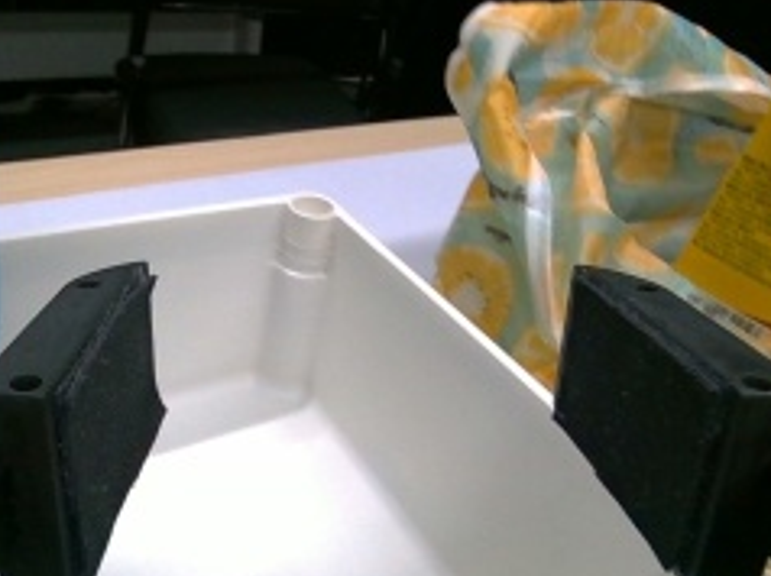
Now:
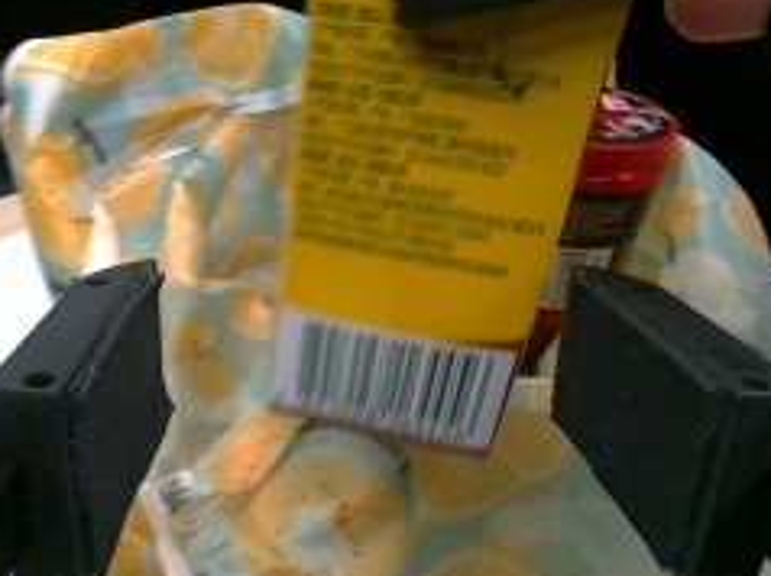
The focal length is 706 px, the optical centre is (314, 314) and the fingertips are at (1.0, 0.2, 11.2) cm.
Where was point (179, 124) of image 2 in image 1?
[572, 91]
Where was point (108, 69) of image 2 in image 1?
[546, 34]
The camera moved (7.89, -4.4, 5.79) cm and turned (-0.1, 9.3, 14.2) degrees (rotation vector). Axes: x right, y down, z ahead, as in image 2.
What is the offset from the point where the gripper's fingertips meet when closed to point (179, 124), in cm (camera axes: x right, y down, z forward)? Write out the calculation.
Match in image 1: (572, 91)
Lens distortion: small
Corrected for the turn = (572, 91) rotated by (0.1, -9.3, -14.2) degrees = (390, 57)
Parallax in x = 390 − 179 = 211 px
Pixels from centre = 390 − 314 = 76 px
Depth = (focal length × move right − pixels from centre × move ahead) ÷ parallax = (706 × 7.89 − 76 × 5.79) ÷ 211 = (5570.34 − 440.04) ÷ 211 = 5130.3 ÷ 211 = 24.3 cm
Right of the camera = (x − centre x) × depth ÷ focal length = (179 − 314) × 24.3 ÷ 706 = -4.6 cm
Down from the camera = (y − centre y) × depth ÷ focal length = (124 − 314) × 24.3 ÷ 706 = -6.5 cm
From the fingertips = (right, down, depth) − fingertips = (-4.6, -6.5, 24.3) − (1.0, 0.2, 11.2) = (-5.6, -6.7, 13.1) cm
Between the fingers? no
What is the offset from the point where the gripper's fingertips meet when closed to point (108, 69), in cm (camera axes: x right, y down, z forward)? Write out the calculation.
Match in image 1: (546, 34)
Lens distortion: small
Corrected for the turn = (546, 34) rotated by (0.1, -9.3, -14.2) degrees = (353, 8)
Parallax in x = 353 − 108 = 245 px
Pixels from centre = 353 − 314 = 39 px
Depth = (focal length × move right − pixels from centre × move ahead) ÷ parallax = (706 × 7.89 − 39 × 5.79) ÷ 245 = (5570.34 − 225.81) ÷ 245 = 5344.53 ÷ 245 = 21.8 cm
Right of the camera = (x − centre x) × depth ÷ focal length = (108 − 314) × 21.8 ÷ 706 = -6.4 cm
Down from the camera = (y − centre y) × depth ÷ focal length = (69 − 314) × 21.8 ÷ 706 = -7.6 cm
From the fingertips = (right, down, depth) − fingertips = (-6.4, -7.6, 21.8) − (1.0, 0.2, 11.2) = (-7.4, -7.8, 10.6) cm
Between the fingers? no
